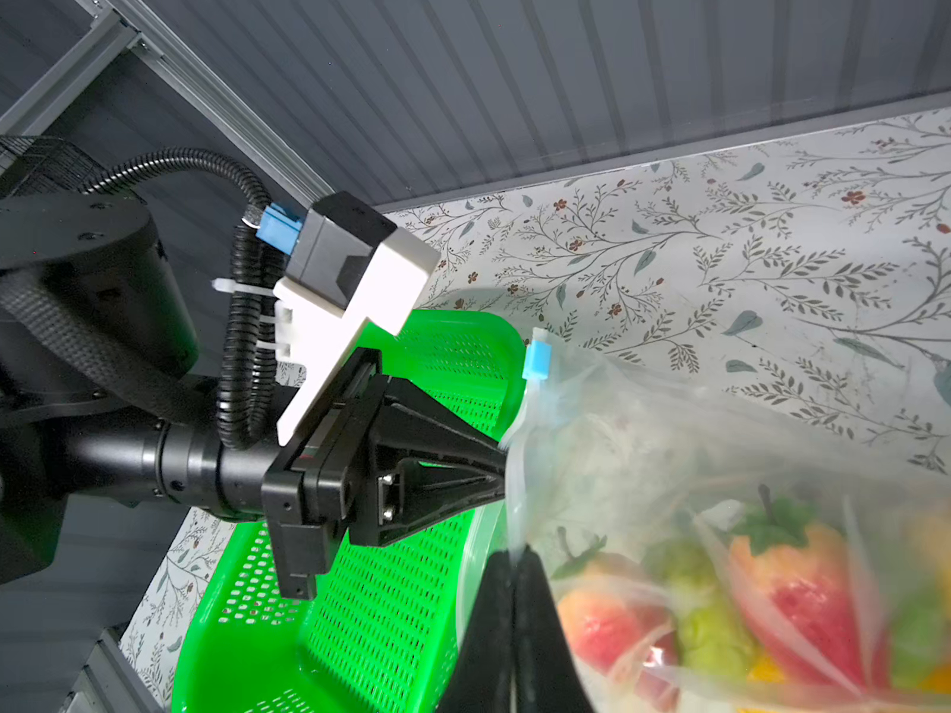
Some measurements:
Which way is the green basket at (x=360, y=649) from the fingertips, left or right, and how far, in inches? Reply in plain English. Laterally, the green basket at (x=360, y=649) lies away from the gripper tips by 5.6 inches to the left.
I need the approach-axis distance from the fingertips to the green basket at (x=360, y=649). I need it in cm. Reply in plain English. The forward distance from the fingertips along the gripper's pointing direction to the green basket at (x=360, y=649) is 15.6 centimeters.
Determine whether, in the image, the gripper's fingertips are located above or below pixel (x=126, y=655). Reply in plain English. The gripper's fingertips appear above pixel (x=126, y=655) in the image.
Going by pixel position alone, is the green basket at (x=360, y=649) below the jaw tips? Yes.
